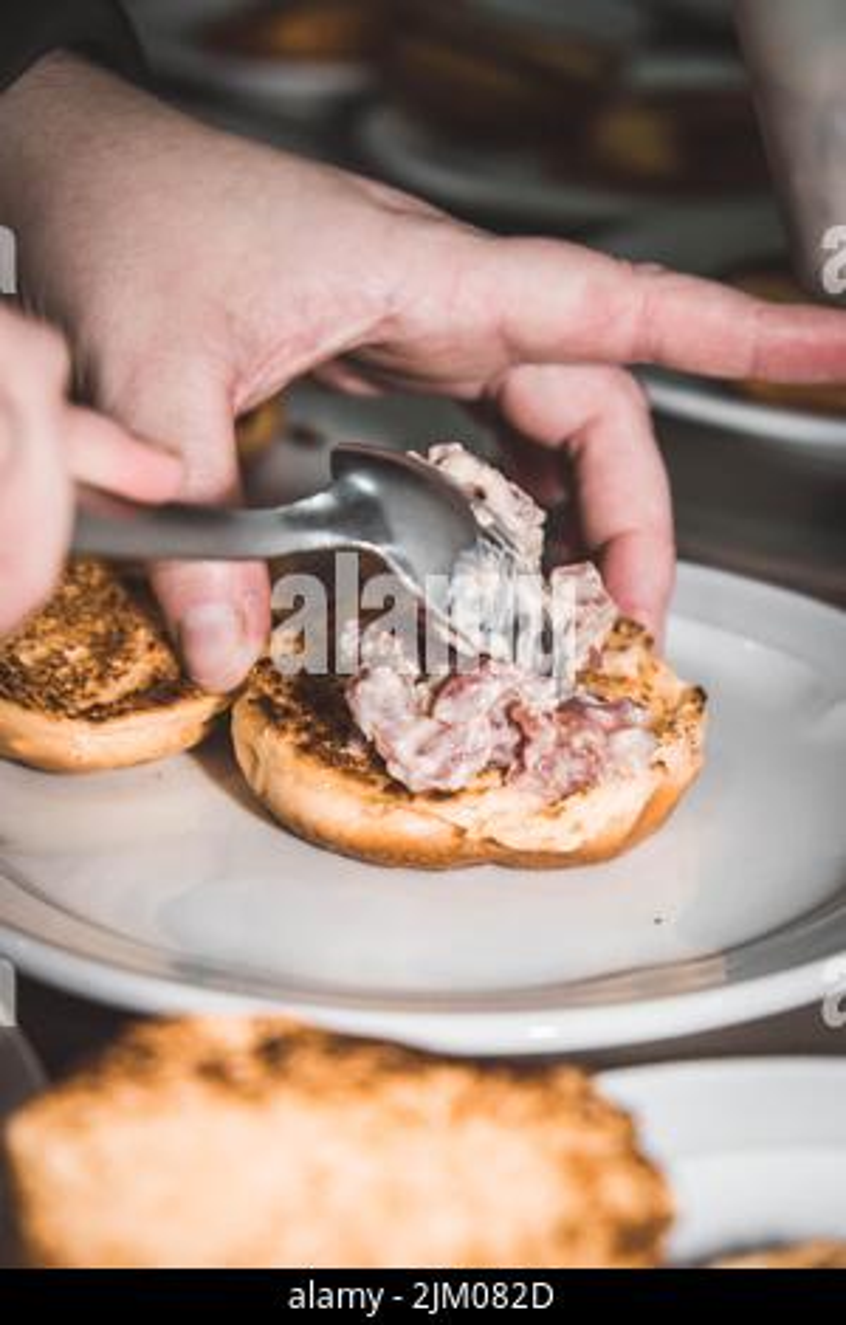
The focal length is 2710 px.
Question: What is the distance between the camera and pixel (590, 1106), in inches?
Answer: 20.4 inches

Question: Tell me how far into the scene the metal spoon near (314, 522) sits, measured from the camera. In inches, please.
Answer: 22.6 inches

Question: How far off is the toasted bun near (480, 816) from whoever took this picture, in inches?
Answer: 22.8 inches

Question: What's the camera depth reading for pixel (585, 1027), in inches?
Answer: 20.8 inches

Question: From the camera, how far is pixel (562, 1041), in inches?
Answer: 20.8 inches

Question: How far is the metal spoon near (314, 522) from the toasted bun near (480, 816), in inches?
Answer: 2.8 inches

Question: Tell me how far into the scene pixel (40, 1047) sits, measured from the camera. In inches, please.
Answer: 20.9 inches

